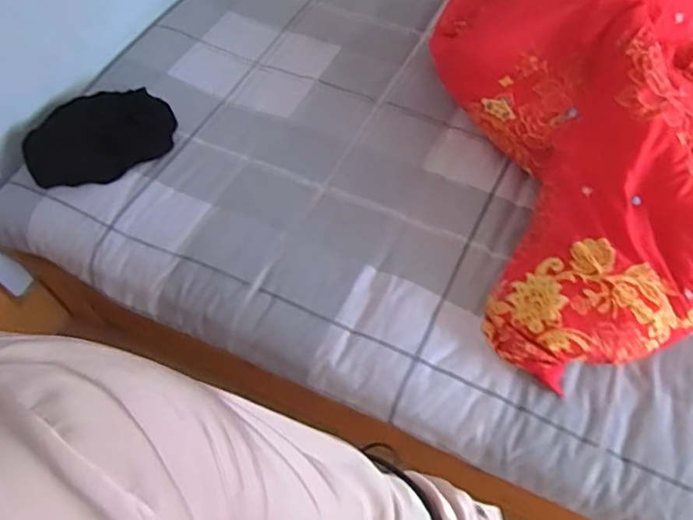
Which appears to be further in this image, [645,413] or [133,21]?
[133,21]

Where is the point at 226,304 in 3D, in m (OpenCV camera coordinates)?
(-0.222, 0.083, 1.104)

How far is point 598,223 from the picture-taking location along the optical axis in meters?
1.02

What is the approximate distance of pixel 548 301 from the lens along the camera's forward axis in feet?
3.29

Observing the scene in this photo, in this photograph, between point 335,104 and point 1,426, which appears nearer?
point 1,426

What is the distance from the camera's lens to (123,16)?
1.37 meters

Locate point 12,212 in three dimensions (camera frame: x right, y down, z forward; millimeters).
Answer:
(-661, -95, 1175)

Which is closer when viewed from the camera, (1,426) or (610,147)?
(1,426)

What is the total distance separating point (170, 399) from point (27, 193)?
1.11m

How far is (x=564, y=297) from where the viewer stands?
1.00 m

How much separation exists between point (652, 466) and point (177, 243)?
35.83 inches

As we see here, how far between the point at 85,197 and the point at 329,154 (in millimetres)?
501

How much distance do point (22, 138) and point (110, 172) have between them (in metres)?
0.18

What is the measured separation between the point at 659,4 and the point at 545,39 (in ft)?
1.01

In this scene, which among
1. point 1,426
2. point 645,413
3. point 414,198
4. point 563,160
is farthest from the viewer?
point 414,198

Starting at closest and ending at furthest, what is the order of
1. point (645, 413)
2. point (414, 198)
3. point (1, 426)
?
point (1, 426) < point (645, 413) < point (414, 198)

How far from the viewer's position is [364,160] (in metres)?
1.27

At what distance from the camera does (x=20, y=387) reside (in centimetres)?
18.8

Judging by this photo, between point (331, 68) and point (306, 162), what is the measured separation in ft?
0.93

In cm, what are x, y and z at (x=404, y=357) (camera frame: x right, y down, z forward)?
(10.1, 17.0, 103.4)

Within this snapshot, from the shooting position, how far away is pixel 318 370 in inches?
40.94

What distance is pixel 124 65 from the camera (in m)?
1.32

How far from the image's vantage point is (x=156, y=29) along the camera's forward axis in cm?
138.6
